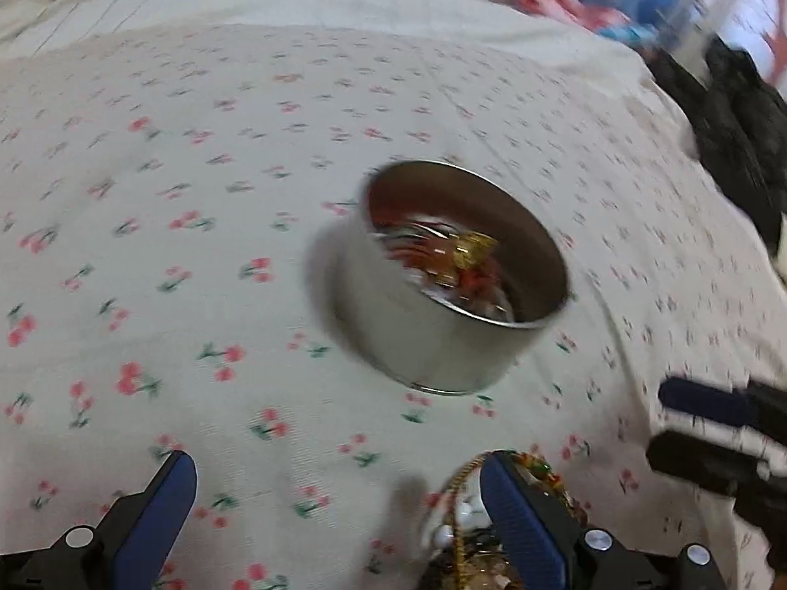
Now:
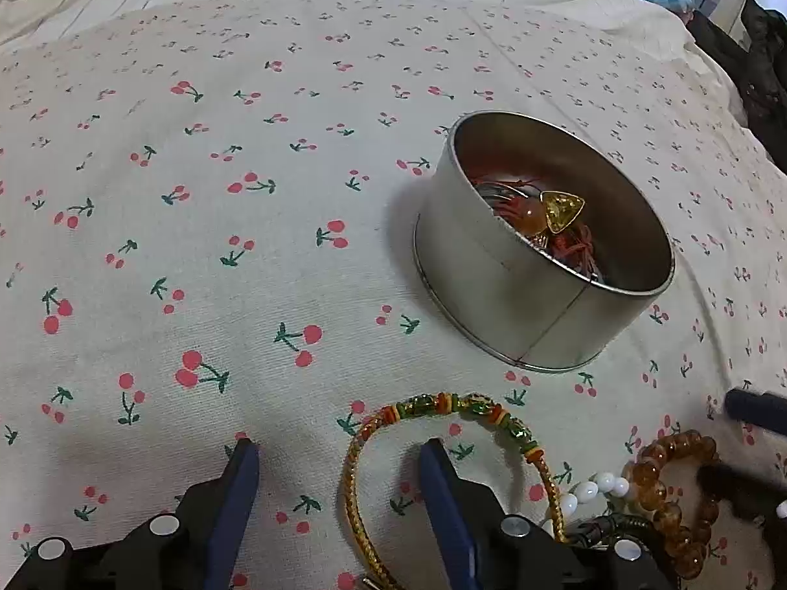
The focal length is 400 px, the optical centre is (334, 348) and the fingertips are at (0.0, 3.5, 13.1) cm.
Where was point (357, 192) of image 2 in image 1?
[285, 232]
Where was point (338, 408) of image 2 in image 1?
[253, 417]
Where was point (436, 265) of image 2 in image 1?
[347, 299]
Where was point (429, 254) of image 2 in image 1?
[343, 289]
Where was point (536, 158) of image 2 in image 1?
[453, 201]
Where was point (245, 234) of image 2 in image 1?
[183, 265]
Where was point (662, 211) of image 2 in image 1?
[581, 247]
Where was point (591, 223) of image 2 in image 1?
[503, 259]
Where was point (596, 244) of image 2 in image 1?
[508, 278]
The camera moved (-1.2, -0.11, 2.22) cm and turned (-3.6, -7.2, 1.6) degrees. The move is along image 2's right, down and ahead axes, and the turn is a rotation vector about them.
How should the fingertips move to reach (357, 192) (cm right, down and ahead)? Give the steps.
Match in image 1: (285, 232)
Lens distortion: too large to triangulate
Depth ≈ 15.9 cm
Right of the camera ≈ 1.0 cm
Down from the camera ≈ -6.6 cm
Offset = (right, down, depth) - fingertips = (1.0, -6.6, 15.9) - (0.0, 3.5, 13.1) = (1.0, -10.1, 2.8) cm
Is that point where the fingertips would close? no
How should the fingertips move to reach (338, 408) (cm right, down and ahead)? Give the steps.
Match in image 1: (253, 417)
Lens distortion: small
With the camera's turn undone = (253, 417) rotated by (3.6, 7.2, -1.6) degrees = (306, 392)
Disparity in x = 306 - 338 = -32 px
Pixels from centre = 306 - 334 = -28 px
Depth = (focal length · move right - pixels from centre · move ahead) / disparity = (400 · (-1.2) - (-28) · 2.22) / (-32) = (-480 - (-62.16)) / (-32) = -417.84 / (-32) = 13.1 cm
Right of the camera = (x - centre x) · depth / focal length = (338 - 334) · 13.1 / 400 = 0.1 cm
Down from the camera = (y - centre y) · depth / focal length = (408 - 348) · 13.1 / 400 = 2.0 cm
Offset = (right, down, depth) - fingertips = (0.1, 2.0, 13.1) - (0.0, 3.5, 13.1) = (0.1, -1.5, 0.0) cm
Is that point where the fingertips would close? maybe
